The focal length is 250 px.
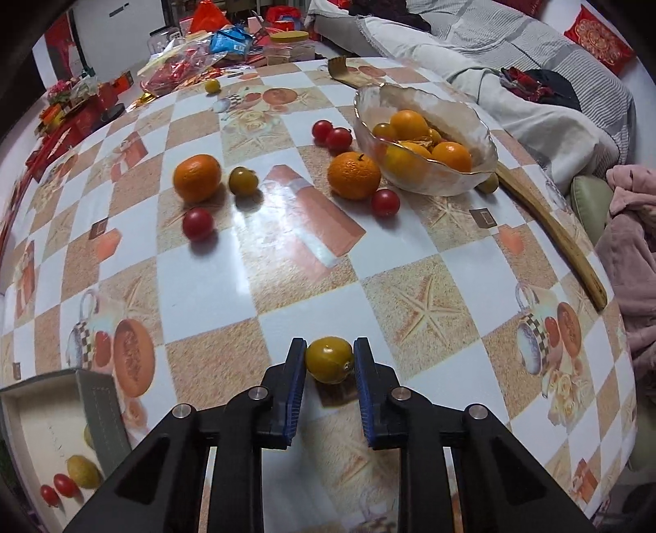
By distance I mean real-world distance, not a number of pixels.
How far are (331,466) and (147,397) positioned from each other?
0.385 ft

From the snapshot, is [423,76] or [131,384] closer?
[131,384]

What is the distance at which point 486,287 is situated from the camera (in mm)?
159

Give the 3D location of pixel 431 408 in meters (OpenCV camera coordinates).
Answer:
(0.031, 0.040, 0.066)

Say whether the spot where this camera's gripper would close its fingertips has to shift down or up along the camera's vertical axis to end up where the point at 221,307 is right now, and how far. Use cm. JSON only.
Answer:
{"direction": "up", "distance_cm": 1.8}

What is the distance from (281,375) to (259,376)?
0.151ft

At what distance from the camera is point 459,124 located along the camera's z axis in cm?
19.0

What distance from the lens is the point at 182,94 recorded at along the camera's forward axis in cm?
25.0

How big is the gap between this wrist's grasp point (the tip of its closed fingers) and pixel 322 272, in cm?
4.6

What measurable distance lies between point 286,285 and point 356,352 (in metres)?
0.063

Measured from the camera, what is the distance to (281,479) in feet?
0.345

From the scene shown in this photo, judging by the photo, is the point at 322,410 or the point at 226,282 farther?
the point at 226,282

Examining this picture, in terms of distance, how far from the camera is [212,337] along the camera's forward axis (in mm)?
134

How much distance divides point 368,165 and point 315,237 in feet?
0.200

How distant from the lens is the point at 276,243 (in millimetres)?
160

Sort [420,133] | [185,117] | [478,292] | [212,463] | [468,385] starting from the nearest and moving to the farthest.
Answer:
[212,463] < [468,385] < [478,292] < [420,133] < [185,117]

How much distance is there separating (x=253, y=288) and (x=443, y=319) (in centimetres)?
12.0

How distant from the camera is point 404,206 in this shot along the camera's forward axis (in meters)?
0.181

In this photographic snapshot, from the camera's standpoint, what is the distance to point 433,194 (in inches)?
6.67

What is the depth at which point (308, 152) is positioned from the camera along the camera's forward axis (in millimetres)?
197

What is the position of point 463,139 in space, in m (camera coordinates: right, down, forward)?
(0.131, -0.139, 0.196)

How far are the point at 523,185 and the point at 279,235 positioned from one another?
264 mm

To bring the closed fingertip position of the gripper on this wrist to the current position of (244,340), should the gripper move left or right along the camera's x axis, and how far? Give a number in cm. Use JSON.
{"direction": "left", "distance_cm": 4.8}

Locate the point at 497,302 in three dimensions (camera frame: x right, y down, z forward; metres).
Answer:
(0.121, 0.016, 0.154)

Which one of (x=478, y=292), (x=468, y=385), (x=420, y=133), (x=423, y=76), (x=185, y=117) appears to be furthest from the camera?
(x=423, y=76)

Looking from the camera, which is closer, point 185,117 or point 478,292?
point 478,292

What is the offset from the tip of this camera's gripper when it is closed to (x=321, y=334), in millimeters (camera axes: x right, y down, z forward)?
(-5, -4, 9)
